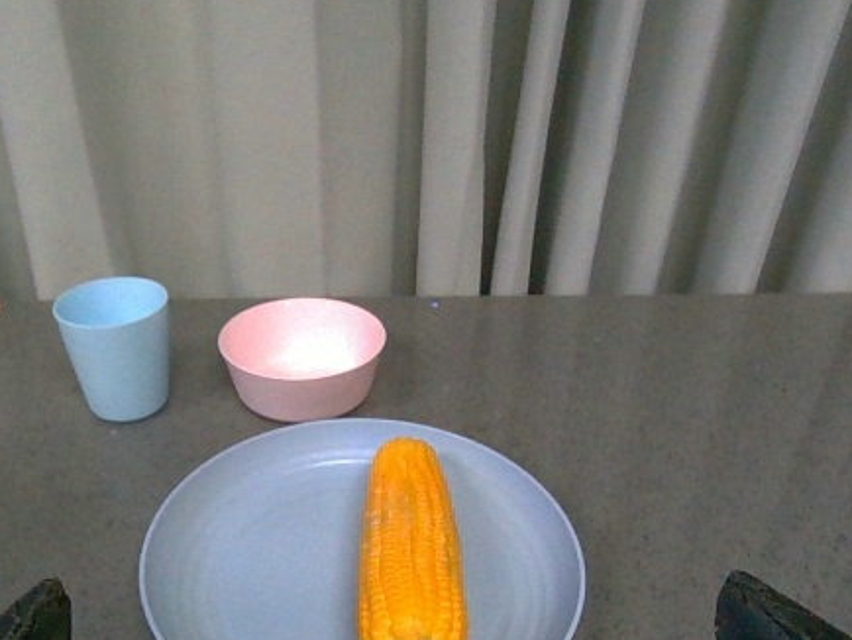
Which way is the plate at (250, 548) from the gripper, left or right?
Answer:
left
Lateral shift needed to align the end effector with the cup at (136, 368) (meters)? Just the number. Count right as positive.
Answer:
-0.136
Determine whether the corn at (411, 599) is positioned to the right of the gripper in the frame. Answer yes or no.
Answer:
Yes.
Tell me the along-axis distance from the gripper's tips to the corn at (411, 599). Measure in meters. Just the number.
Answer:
0.183
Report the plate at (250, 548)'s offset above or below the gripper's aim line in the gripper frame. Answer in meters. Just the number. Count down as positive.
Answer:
0.206
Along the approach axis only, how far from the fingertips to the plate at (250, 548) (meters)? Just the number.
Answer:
0.262
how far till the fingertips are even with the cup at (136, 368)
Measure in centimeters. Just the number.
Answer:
39.5
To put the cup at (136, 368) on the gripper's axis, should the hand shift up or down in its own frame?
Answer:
down
